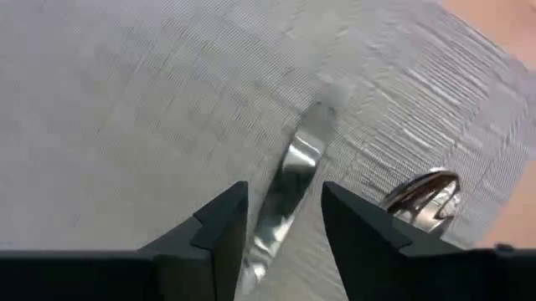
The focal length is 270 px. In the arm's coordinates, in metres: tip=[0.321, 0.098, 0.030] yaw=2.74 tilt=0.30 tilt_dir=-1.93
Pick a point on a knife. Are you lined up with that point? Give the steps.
Knife: pixel (288, 196)
Going straight down, the gripper lands at: (287, 181)
Offset right in the picture ≈ 0.000 m
Offset up in the picture ≈ -0.009 m
Picture right, in the arm's axes = (cos(yaw), sin(yaw)) = (cos(2.74), sin(2.74)) = (-0.920, 0.391)
Picture up, in the arm's axes = (-sin(yaw), cos(yaw)) = (-0.391, -0.920)
Move = offset right × picture right + offset up × picture up = 0.000 × (-0.920, 0.391) + (-0.009) × (-0.391, -0.920) = (0.004, 0.008) m
New position = tip + move = (0.321, 0.098) + (0.004, 0.008) = (0.325, 0.106) m
Length of the move = √(0.004² + 0.008²) = 0.009 m
Lined up (within 0.02 m)? 0.009 < 0.02, so yes
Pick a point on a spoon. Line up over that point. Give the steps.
Spoon: pixel (423, 201)
Going straight down, the gripper lands at: (287, 181)
Offset right in the picture ≈ 0.064 m
Offset up in the picture ≈ -0.007 m
Picture right, in the arm's axes = (cos(yaw), sin(yaw)) = (cos(2.74), sin(2.74)) = (-0.920, 0.391)
Picture up, in the arm's axes = (-sin(yaw), cos(yaw)) = (-0.391, -0.920)
Move = offset right × picture right + offset up × picture up = 0.064 × (-0.920, 0.391) + (-0.007) × (-0.391, -0.920) = (-0.056, 0.031) m
New position = tip + move = (0.321, 0.098) + (-0.056, 0.031) = (0.265, 0.129) m
Length of the move = √((-0.056)² + 0.031²) = 0.064 m
Lined up before moving (within 0.02 m)? 0.064 ≥ 0.02, so no
